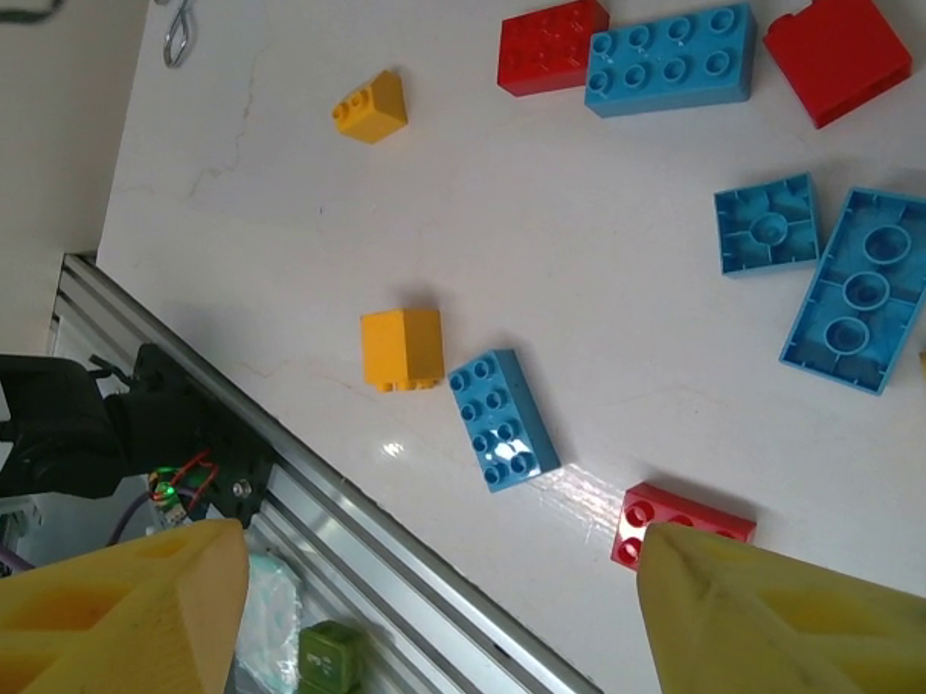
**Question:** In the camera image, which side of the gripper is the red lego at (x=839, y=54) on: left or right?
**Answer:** Right

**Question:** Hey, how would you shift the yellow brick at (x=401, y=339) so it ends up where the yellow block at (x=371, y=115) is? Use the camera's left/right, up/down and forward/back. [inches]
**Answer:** Left 0.7 inches; up 5.0 inches; forward 1.0 inches

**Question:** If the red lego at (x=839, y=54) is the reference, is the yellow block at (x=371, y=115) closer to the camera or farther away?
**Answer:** Farther

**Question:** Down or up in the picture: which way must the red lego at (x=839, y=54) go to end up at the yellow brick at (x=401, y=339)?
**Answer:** Down

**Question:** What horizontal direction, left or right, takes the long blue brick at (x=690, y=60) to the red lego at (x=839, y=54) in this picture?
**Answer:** Right

